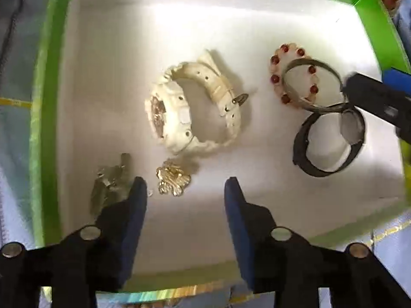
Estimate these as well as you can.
[request] gripper aperture needed for the gold brooch at <171, 180> in millimetres? Digits only.
[reply] 23
[request] How much distance lies between the small metal clip at <110, 184> and the gold brooch at <171, 180>, point to point in millimetres? Digits only.
[reply] 39
[request] In this picture, how far from the camera is the small metal clip at <110, 184> in millimetres? Digits only.
[reply] 158
